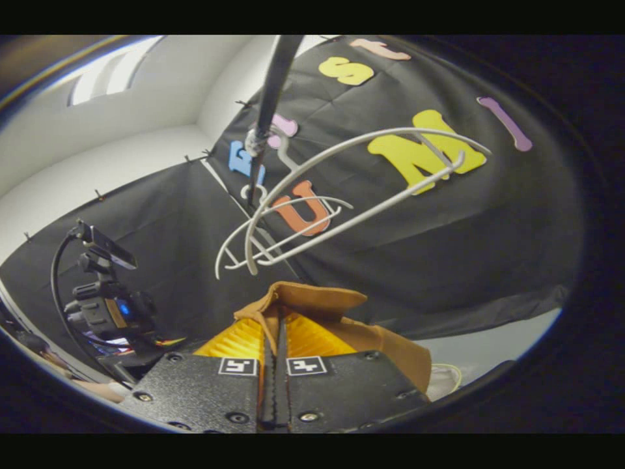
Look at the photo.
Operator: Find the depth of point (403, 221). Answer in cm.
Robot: Close to 76 centimeters.
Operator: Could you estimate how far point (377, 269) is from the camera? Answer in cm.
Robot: It's roughly 89 centimeters from the lens.
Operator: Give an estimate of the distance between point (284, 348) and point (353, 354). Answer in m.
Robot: Close to 0.04 meters.
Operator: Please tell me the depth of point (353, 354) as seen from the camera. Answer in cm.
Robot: Estimated at 7 centimeters.
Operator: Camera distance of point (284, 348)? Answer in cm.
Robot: 9 centimeters from the camera.
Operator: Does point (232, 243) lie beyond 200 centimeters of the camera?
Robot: no
